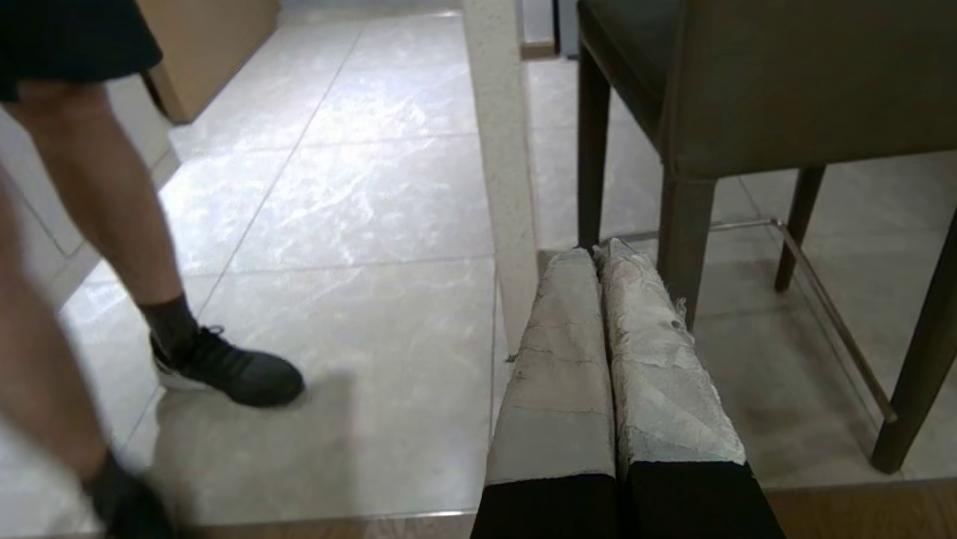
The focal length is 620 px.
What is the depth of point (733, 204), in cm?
145.6
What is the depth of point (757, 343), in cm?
111.7
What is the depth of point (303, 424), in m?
1.021
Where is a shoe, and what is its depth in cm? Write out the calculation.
Pixel: (259, 380)
Opposite edges: (151, 348), (303, 382)
Size in pixels = √((303 - 151)² + (382 - 348)²) = 156 px
Actual size ≈ 25.0 cm
Depth = focal length × actual size / size in pixels = 620 × 25.0 / 156 = 99.4 cm
